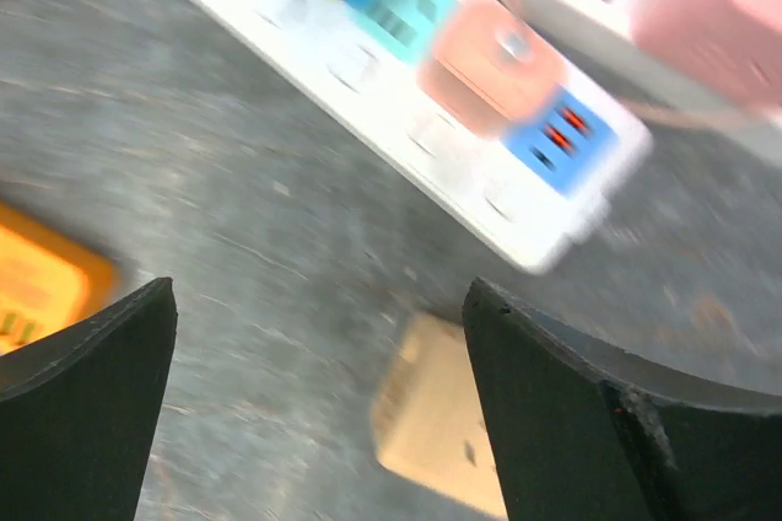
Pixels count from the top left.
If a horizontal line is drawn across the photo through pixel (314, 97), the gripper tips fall below it.
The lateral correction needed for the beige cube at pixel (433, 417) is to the right.
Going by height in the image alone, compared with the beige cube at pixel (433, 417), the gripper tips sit higher.
